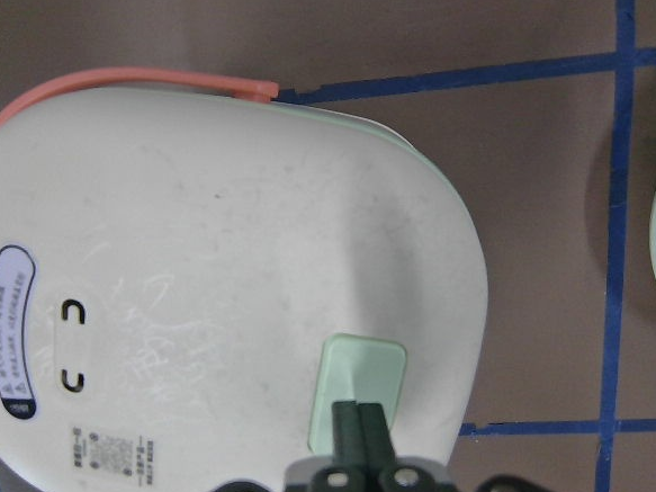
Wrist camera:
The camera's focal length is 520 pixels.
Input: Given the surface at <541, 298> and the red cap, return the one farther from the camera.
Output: not visible
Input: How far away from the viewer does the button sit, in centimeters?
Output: 16.1
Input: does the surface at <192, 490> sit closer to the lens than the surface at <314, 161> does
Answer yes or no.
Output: no
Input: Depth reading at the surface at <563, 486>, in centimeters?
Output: 37.2
